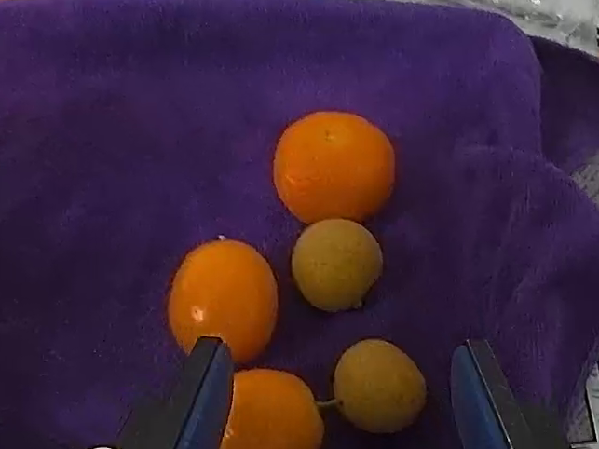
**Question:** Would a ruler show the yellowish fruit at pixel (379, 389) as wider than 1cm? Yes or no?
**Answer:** Yes.

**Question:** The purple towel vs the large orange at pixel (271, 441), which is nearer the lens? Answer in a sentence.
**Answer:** The purple towel and the large orange at pixel (271, 441) differ in depth, and the closer of them is the large orange.

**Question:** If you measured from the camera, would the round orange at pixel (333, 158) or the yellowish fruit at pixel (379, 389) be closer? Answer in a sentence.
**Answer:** Of the round orange at pixel (333, 158) and the yellowish fruit at pixel (379, 389), the lower depth value goes to the yellowish fruit.

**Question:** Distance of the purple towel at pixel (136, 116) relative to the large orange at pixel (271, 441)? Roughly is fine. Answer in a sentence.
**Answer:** The vector from the large orange at pixel (271, 441) to the purple towel at pixel (136, 116) has a length of 16cm.

